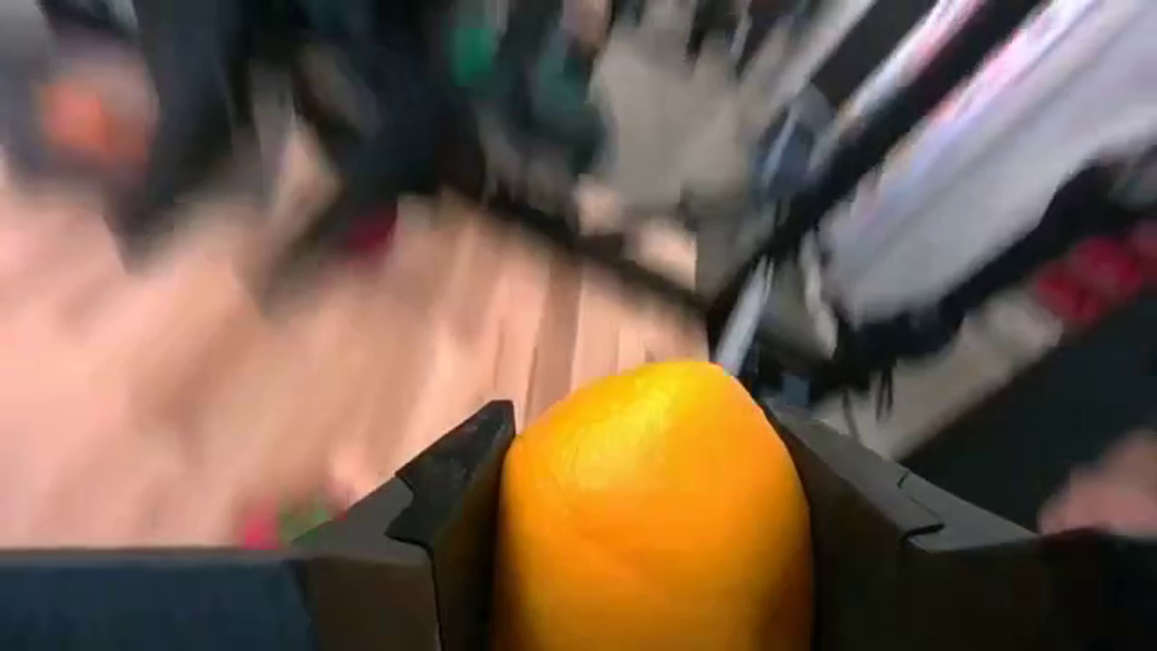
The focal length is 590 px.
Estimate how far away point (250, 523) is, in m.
0.360
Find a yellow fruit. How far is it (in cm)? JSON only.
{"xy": [653, 559], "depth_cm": 7.0}
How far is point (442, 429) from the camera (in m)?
0.475
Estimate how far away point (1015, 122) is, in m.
2.460
